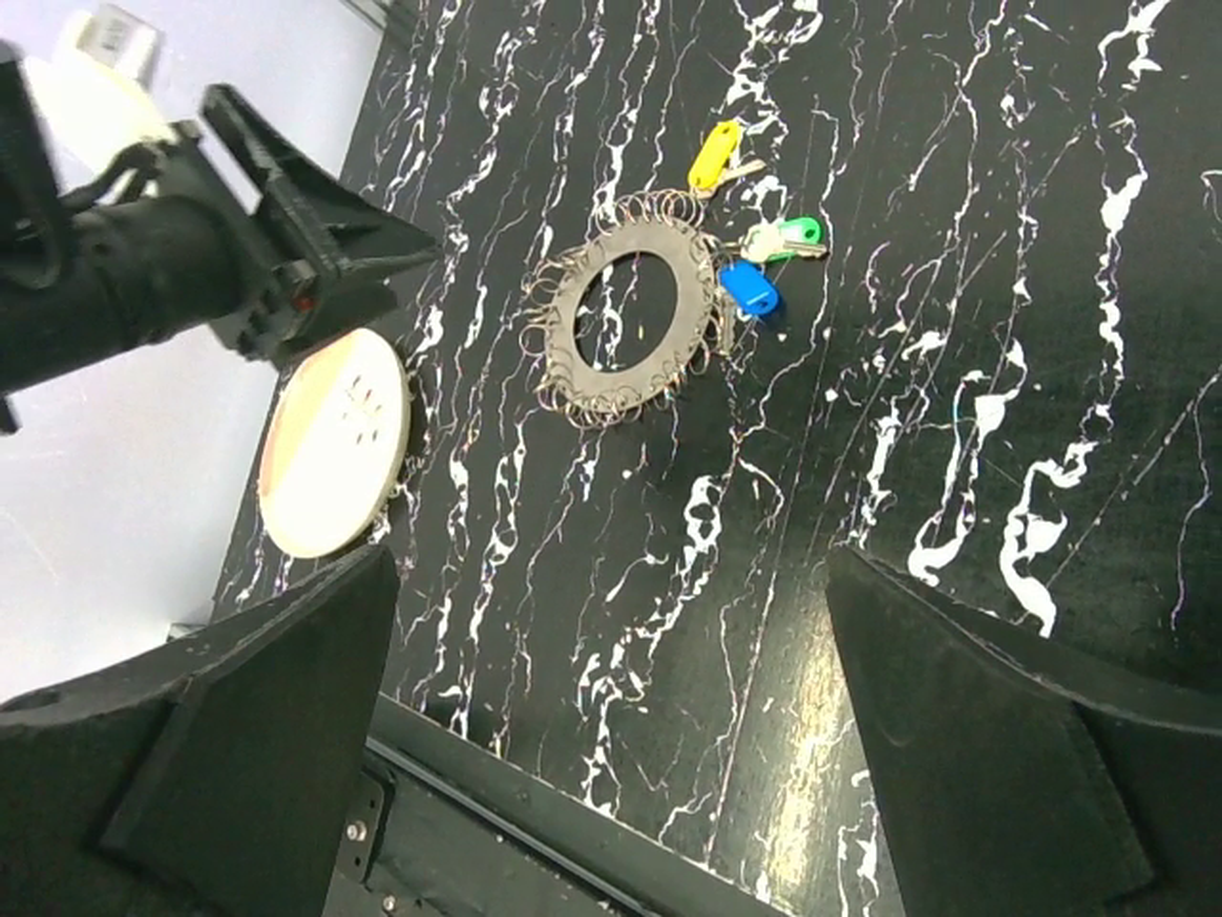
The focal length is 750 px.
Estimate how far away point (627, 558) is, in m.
0.458
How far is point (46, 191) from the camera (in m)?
0.259
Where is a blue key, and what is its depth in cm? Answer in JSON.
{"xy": [753, 291], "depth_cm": 43.7}
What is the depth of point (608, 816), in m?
0.425
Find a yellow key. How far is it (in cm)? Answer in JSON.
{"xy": [718, 148], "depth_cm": 48.7}
